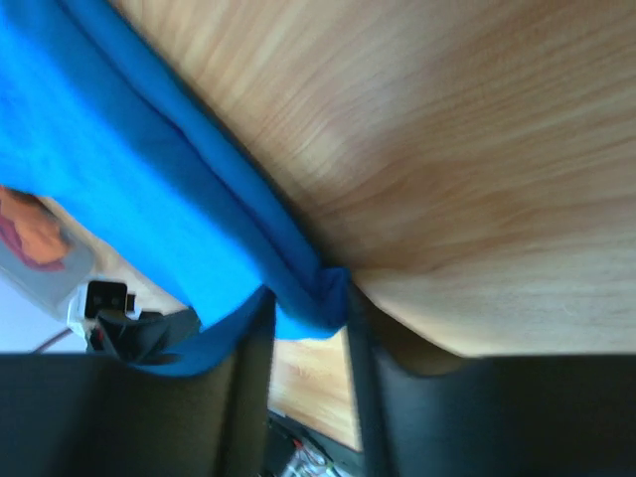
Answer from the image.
pixel [273, 174] range from camera	0.12 m
direct distance pixel [375, 282]–pixel [315, 48]	0.08 m
camera range to pixel [458, 20]	0.06 m
